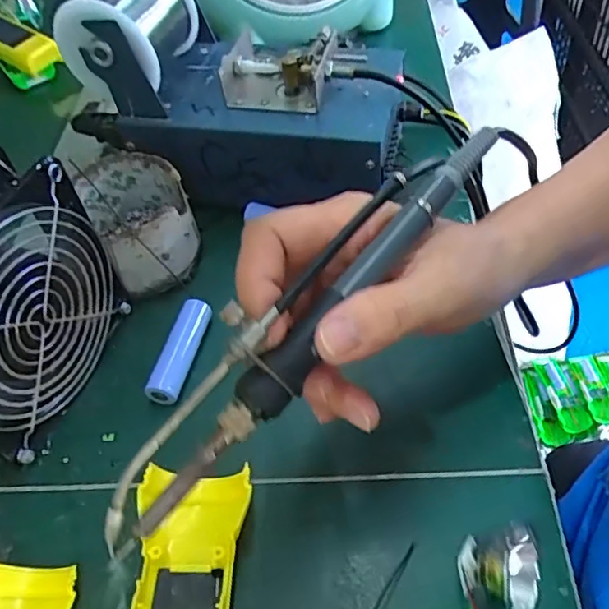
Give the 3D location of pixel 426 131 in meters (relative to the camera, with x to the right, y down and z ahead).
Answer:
(0.096, -0.135, 0.454)

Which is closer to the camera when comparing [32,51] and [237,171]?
[237,171]

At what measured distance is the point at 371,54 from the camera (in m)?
0.408

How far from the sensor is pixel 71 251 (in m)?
0.309

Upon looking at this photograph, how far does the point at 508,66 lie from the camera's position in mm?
716

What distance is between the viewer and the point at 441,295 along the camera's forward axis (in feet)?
0.701

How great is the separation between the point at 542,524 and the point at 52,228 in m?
0.278

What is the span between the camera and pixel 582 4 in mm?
1259

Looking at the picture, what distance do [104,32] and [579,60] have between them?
1.206 m

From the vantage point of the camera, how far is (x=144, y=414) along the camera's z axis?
12.84 inches

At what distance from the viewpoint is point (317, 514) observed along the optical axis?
0.932ft

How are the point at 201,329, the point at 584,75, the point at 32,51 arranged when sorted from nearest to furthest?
the point at 201,329, the point at 32,51, the point at 584,75

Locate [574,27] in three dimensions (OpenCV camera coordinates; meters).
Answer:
(0.602, -0.615, 1.293)

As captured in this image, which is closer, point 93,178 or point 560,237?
point 560,237

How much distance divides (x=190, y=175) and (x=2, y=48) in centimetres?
30.8

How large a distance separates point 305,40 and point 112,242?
0.337m

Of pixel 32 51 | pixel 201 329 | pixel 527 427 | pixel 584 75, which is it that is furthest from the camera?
pixel 584 75

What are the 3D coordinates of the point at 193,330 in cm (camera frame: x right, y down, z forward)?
(-6.6, 1.6, 34.7)

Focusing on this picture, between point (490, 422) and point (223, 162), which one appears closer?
point (490, 422)

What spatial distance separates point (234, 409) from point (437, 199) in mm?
112

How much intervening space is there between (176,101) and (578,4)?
1.246m

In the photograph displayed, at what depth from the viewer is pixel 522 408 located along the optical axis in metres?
0.306

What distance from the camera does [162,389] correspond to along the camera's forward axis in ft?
1.045
